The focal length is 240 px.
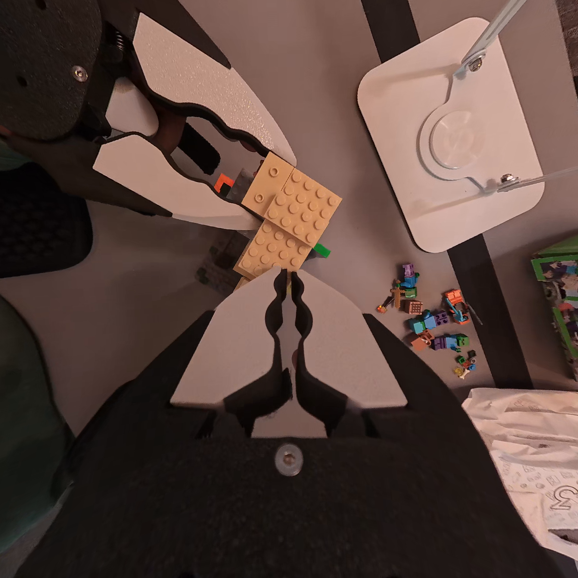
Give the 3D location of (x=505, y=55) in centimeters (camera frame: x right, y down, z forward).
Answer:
(24.7, -26.6, 27.7)

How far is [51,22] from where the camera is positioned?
9.8cm

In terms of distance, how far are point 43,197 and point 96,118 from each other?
250 mm

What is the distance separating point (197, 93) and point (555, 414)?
50.7 centimetres

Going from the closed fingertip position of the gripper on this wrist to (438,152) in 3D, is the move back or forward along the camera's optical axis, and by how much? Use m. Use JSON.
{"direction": "forward", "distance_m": 0.136}

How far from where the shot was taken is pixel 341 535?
40mm

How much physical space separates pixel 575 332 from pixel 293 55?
465mm

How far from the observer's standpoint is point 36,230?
0.928 ft

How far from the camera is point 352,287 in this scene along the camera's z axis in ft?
1.032

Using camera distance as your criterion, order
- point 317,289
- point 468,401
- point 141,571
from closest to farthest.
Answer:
point 141,571 → point 317,289 → point 468,401

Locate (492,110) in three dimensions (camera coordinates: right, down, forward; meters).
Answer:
(0.235, -0.206, 0.281)

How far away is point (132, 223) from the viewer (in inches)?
11.89

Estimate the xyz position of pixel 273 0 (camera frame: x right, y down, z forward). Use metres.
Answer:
(-0.017, -0.319, 0.269)

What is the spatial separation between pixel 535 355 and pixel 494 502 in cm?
41.0

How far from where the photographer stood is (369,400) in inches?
2.53

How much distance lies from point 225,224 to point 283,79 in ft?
0.797

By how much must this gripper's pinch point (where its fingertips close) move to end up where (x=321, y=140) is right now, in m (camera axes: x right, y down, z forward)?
(0.038, -0.169, 0.145)

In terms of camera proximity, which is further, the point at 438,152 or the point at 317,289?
the point at 438,152

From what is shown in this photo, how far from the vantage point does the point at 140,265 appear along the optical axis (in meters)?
0.309

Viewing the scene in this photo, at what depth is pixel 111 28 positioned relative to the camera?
108mm

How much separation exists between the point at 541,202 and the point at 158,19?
417 millimetres

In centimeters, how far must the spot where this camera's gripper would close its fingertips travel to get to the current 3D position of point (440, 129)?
27.8

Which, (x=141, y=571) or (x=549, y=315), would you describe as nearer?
(x=141, y=571)

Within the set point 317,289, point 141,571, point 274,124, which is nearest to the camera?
point 141,571

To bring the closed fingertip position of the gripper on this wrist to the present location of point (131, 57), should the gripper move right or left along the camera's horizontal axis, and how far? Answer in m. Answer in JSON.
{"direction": "left", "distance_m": 0.078}

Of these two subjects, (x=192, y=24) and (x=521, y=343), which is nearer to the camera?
(x=192, y=24)

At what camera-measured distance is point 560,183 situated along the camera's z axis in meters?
0.297
